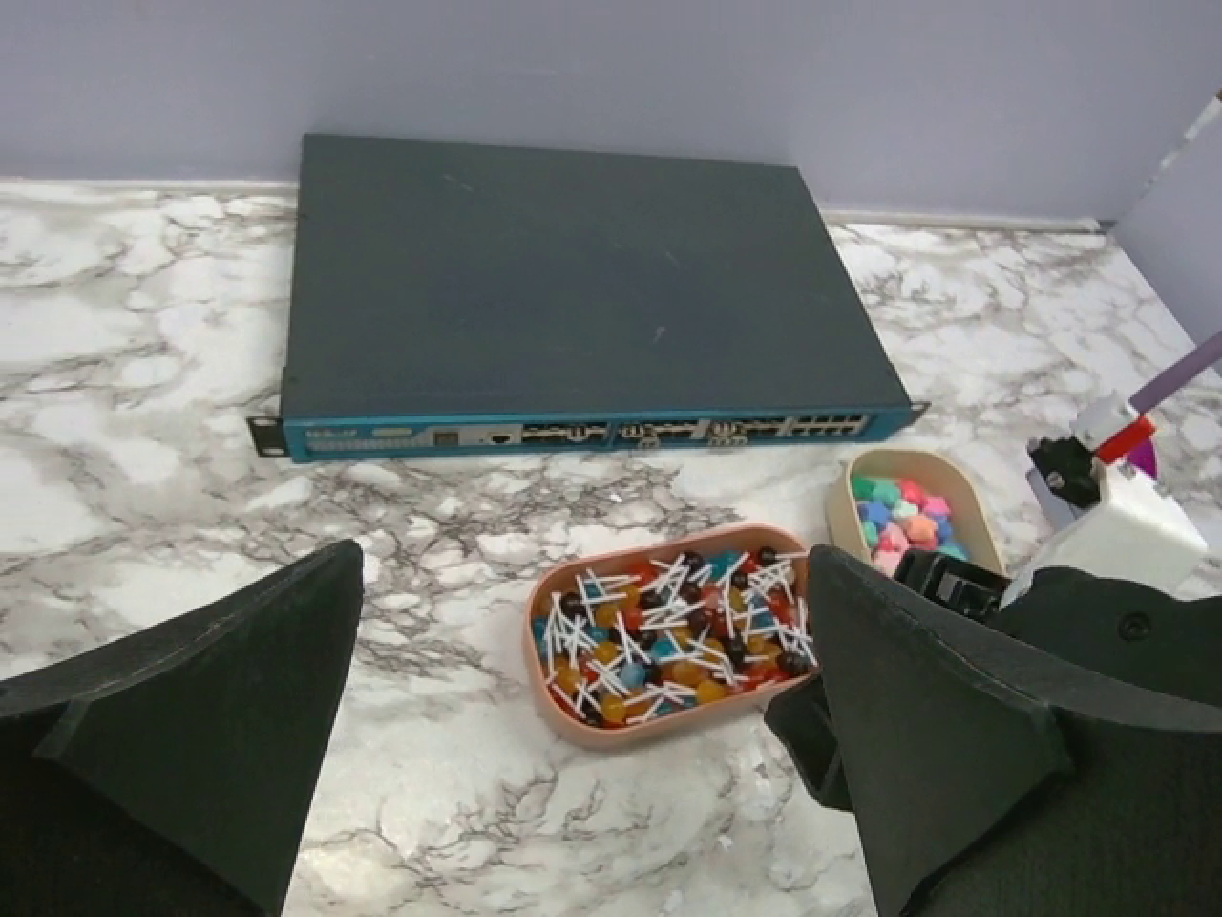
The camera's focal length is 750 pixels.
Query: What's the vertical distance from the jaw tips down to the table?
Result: 302 millimetres.
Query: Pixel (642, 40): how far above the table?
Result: 138 millimetres.
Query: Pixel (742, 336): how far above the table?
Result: 43 millimetres.
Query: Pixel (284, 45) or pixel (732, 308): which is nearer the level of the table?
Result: Pixel (732, 308).
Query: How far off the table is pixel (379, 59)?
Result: 104 millimetres.
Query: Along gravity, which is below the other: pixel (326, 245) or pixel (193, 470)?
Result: Pixel (193, 470).
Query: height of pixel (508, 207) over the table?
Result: 44 millimetres.
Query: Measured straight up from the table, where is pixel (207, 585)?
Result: 0 millimetres.
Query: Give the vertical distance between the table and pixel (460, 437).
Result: 21 millimetres.
